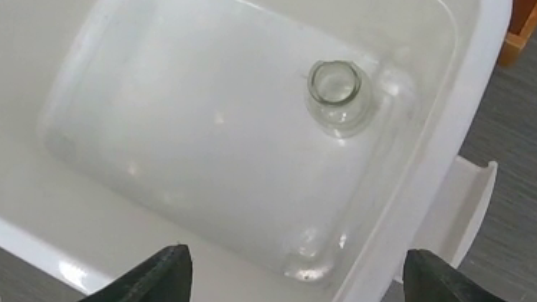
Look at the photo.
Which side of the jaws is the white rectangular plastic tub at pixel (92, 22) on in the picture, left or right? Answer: Left.
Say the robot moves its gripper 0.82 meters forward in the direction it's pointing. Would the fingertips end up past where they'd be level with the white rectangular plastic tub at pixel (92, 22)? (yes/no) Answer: Yes.
